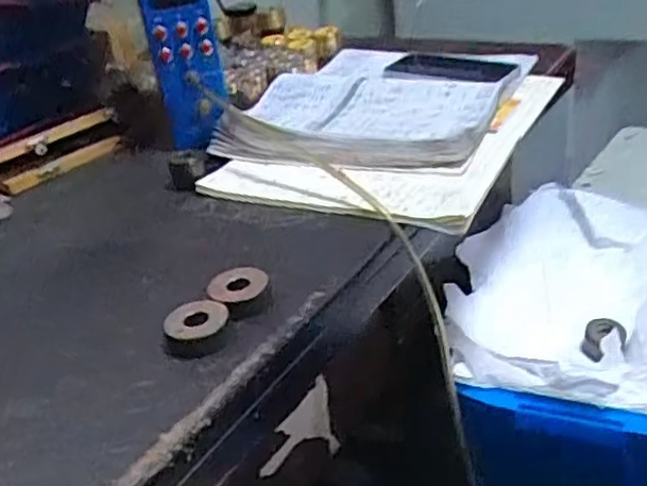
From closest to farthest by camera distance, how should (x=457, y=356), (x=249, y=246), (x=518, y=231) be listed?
(x=249, y=246) < (x=457, y=356) < (x=518, y=231)

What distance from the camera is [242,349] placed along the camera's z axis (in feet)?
1.446

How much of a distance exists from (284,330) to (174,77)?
33.8 cm

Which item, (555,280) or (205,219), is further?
(555,280)

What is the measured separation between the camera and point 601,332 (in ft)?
2.438

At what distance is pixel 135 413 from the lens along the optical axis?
0.410 m

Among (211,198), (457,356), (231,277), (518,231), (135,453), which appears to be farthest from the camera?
(518,231)

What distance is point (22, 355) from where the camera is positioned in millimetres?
471

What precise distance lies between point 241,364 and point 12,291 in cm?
22.0

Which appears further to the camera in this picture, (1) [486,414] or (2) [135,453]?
(1) [486,414]

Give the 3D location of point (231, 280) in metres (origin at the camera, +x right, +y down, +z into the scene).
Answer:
(-0.062, 0.025, 0.482)

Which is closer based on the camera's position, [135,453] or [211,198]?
[135,453]

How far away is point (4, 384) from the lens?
0.446 metres

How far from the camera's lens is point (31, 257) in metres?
0.588

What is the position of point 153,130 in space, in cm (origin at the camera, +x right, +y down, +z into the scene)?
(-20.7, -13.7, 88.0)

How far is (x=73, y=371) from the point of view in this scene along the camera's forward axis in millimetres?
454

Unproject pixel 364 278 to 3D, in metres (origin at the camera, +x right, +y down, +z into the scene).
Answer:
(0.030, 0.026, 0.521)

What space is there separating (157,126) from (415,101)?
13.30 inches

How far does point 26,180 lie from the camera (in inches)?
27.70

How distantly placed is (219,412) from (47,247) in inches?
10.68

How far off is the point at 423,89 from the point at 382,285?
10.07 inches

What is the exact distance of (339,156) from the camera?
654 millimetres

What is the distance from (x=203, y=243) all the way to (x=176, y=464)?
214 millimetres
